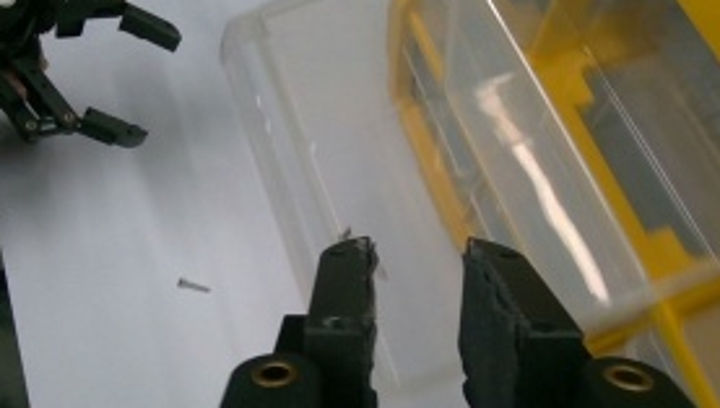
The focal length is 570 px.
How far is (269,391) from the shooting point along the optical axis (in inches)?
2.61

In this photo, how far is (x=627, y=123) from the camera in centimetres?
22.8

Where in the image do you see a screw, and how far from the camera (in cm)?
(193,284), 43.8 cm

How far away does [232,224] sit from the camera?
46.0 cm

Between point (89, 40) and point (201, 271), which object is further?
point (89, 40)

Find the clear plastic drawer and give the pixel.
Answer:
[331,136]

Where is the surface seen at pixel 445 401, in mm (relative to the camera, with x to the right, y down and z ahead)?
(62, 142, 398)

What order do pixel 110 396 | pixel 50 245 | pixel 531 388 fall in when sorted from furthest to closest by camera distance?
1. pixel 50 245
2. pixel 110 396
3. pixel 531 388

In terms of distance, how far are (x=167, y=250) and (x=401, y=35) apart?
310 millimetres

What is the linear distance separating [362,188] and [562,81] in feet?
0.792

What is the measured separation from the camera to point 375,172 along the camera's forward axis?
47.5 centimetres

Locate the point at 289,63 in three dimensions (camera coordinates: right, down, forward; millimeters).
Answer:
(-25, -49, 202)

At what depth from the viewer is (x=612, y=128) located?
23.4cm

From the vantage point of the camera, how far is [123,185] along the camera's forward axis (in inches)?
18.64

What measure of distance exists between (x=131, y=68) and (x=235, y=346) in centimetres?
27.5

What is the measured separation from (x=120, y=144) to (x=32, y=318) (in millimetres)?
161

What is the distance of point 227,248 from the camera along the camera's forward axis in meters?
0.451

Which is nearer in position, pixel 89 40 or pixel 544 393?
pixel 544 393

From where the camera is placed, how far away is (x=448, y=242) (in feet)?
1.470
